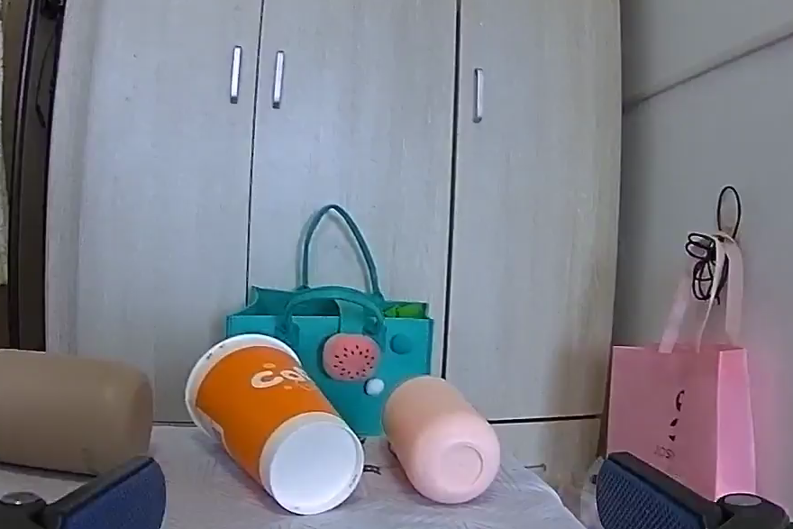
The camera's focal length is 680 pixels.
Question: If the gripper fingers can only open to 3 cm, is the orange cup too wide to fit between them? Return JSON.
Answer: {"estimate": true}

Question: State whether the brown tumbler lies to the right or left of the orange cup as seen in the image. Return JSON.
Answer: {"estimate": "left"}

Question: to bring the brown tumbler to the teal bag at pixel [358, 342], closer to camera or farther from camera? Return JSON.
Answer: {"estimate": "farther"}

